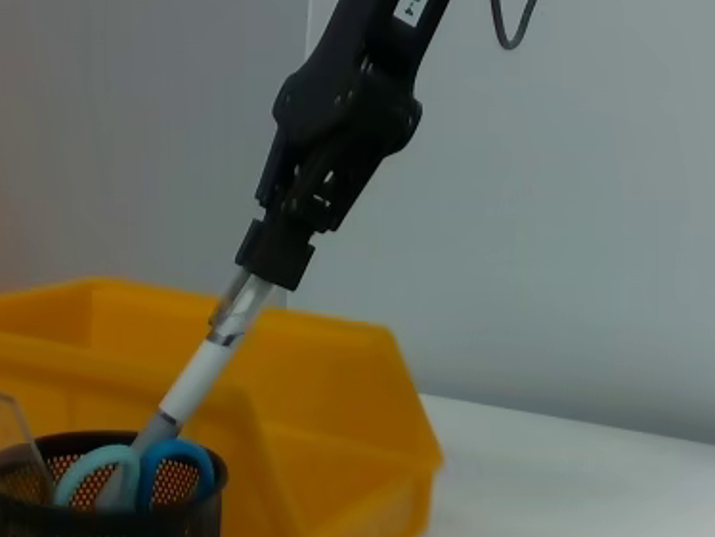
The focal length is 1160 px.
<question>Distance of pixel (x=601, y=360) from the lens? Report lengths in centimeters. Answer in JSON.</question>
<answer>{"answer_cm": 90.7}</answer>
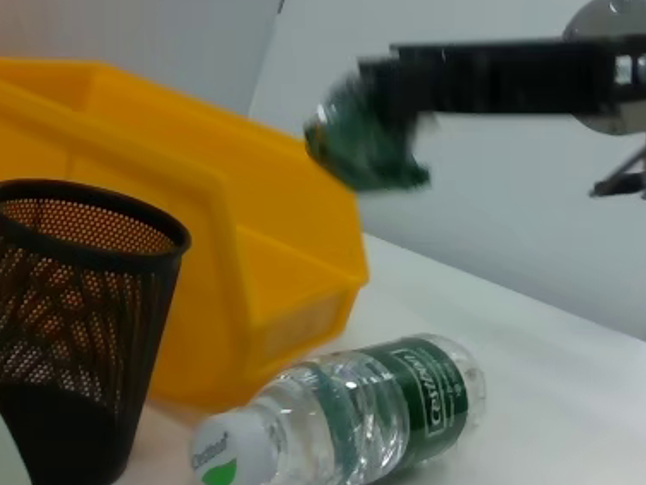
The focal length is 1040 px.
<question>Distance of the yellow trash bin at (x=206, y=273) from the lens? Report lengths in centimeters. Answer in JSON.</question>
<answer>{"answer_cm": 48.2}</answer>
